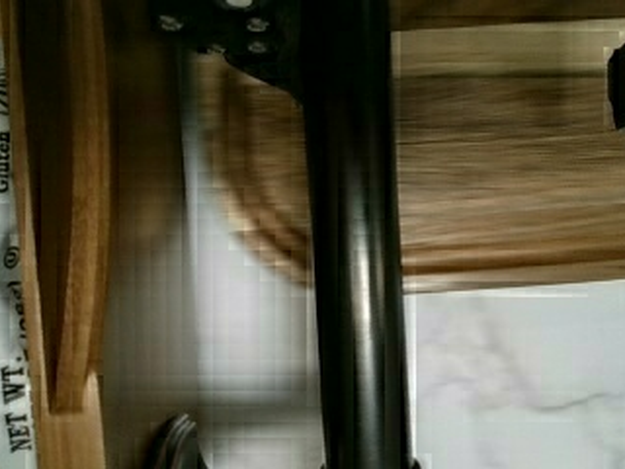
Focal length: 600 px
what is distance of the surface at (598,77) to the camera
0.204 m from the camera.
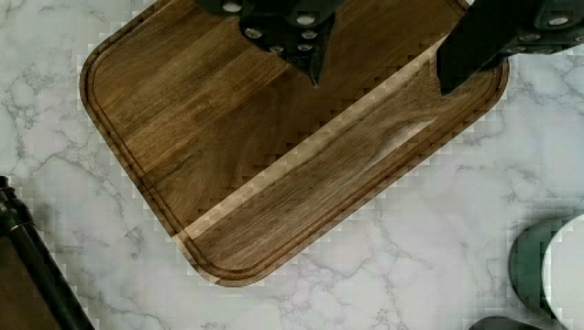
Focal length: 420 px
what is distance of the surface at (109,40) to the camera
0.474 m from the camera.
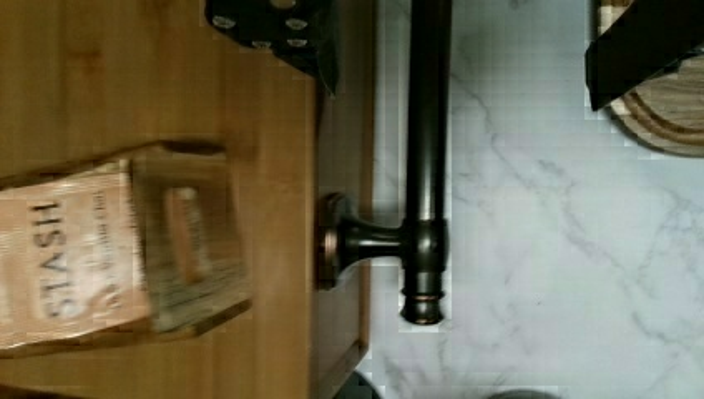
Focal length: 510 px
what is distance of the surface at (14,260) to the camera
0.210 m from the camera.
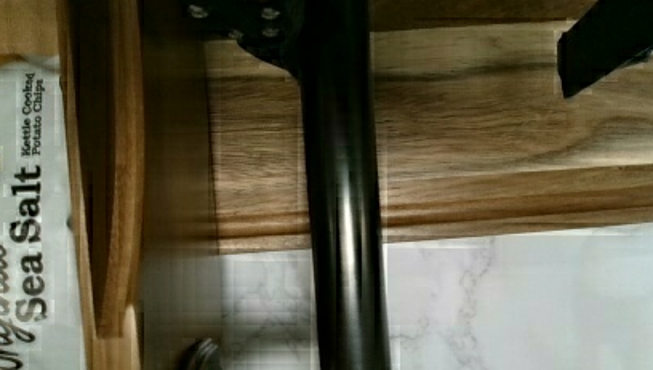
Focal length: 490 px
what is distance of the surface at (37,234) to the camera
0.146 m from the camera.
